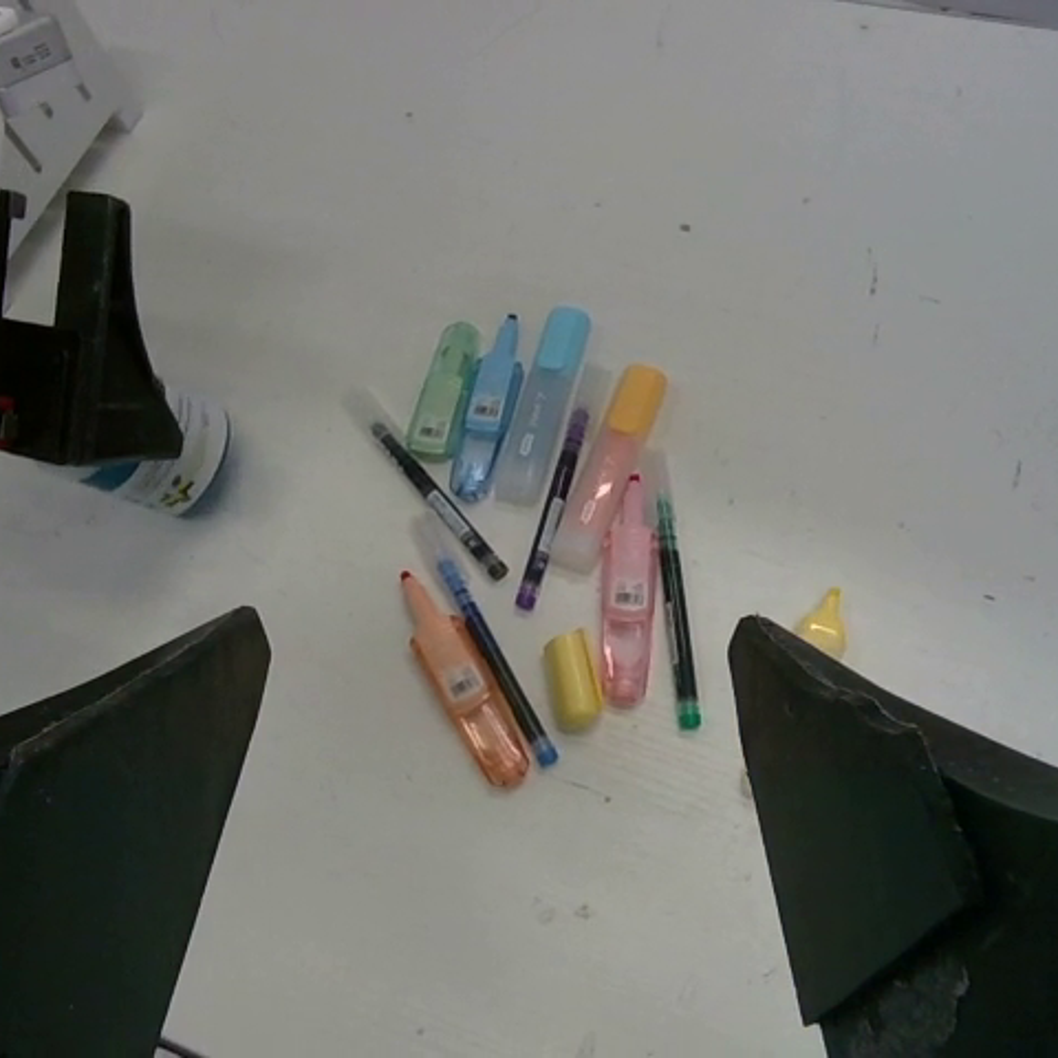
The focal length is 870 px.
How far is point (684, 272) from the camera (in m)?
0.494
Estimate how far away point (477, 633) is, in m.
0.411
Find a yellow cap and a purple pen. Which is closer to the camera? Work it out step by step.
Yellow cap: at (578, 699), depth ≈ 38.1 cm
Purple pen: at (591, 384), depth ≈ 46.8 cm
Comparison: 38.1 < 46.8
Closer: yellow cap
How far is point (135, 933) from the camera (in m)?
0.103
